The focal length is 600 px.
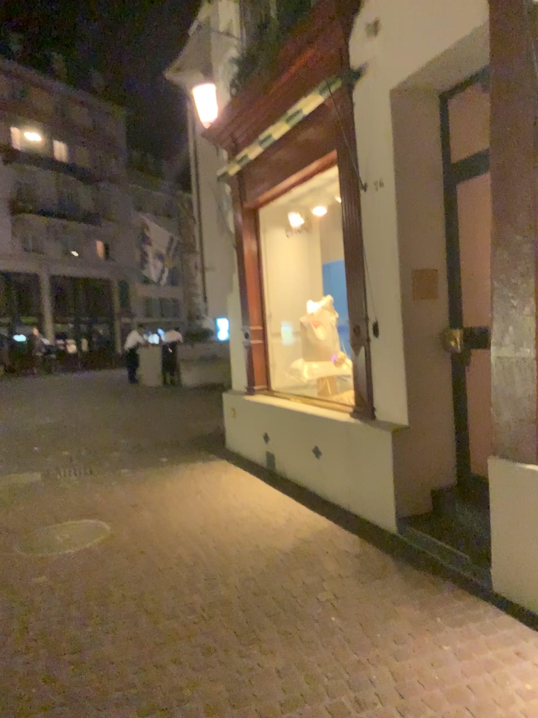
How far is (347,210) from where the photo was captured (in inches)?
174

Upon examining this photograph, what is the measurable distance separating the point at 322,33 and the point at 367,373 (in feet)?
8.18

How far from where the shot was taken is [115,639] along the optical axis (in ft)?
9.86

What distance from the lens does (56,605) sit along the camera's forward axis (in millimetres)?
3438

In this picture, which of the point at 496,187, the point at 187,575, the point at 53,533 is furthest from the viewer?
the point at 53,533

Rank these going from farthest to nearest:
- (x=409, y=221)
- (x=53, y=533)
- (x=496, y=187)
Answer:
1. (x=53, y=533)
2. (x=409, y=221)
3. (x=496, y=187)

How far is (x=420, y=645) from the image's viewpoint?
2.68 m

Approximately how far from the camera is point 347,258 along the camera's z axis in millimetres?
4500

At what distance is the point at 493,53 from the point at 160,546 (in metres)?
3.61

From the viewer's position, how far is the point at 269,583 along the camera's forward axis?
3459 mm

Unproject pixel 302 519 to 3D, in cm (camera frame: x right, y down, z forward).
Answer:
(26, 126, 452)

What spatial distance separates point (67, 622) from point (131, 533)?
132 centimetres

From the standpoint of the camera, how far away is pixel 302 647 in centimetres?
277

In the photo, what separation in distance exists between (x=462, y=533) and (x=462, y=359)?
1131 mm

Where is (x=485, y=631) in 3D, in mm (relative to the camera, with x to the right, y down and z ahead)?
(990, 1276, 2738)

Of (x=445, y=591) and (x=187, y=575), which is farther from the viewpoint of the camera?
(x=187, y=575)

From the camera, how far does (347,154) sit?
14.4 ft

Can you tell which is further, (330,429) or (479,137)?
(330,429)

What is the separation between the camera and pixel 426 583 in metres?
3.27

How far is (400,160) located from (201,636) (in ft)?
10.1

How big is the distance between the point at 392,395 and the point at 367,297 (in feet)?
2.58

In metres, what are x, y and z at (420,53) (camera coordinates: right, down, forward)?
(0.90, -1.75, 3.54)
